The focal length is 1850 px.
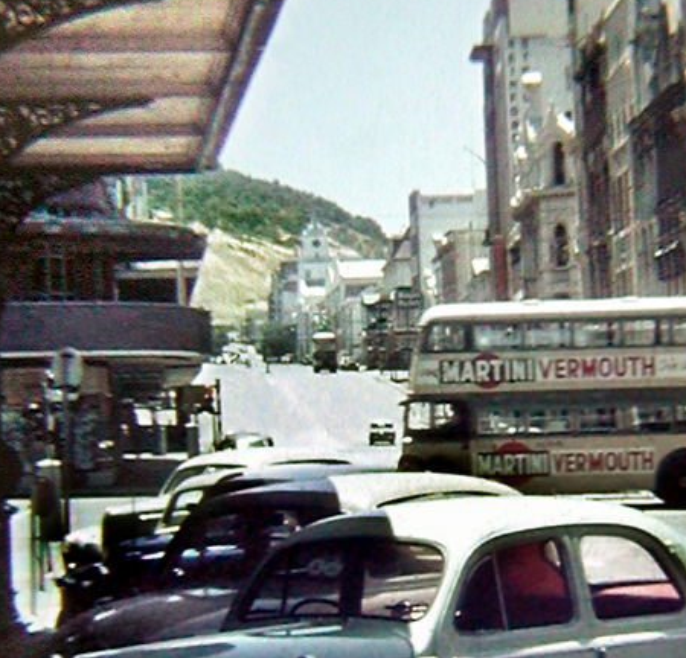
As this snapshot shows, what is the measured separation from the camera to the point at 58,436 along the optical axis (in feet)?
116

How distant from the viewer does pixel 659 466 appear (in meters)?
37.6

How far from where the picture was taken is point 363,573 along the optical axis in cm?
792

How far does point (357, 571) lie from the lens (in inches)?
313

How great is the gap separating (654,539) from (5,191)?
1235cm

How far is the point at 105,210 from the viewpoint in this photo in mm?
78368

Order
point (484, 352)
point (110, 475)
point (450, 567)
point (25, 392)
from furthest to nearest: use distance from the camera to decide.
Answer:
point (25, 392)
point (110, 475)
point (484, 352)
point (450, 567)

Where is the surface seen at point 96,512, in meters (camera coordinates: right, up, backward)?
(-4.93, -3.68, -37.28)

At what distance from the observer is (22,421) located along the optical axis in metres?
55.1

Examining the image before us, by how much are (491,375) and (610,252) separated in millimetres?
42120

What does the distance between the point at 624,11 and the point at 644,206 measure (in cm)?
882

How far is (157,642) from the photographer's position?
8603 mm

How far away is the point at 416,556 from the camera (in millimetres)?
7879

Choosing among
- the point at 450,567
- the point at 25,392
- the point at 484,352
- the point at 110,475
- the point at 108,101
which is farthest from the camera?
the point at 25,392

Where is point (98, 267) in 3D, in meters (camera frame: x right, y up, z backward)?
(-9.54, 2.41, -72.50)

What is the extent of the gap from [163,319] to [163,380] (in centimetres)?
652

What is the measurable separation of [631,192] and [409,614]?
6650 cm

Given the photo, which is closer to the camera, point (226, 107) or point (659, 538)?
point (659, 538)

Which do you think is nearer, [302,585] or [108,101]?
[302,585]

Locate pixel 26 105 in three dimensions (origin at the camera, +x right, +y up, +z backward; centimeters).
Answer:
(-290, 205, -1708)

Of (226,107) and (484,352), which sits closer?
(226,107)

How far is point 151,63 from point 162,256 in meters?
60.6

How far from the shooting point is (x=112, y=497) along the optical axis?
145 ft
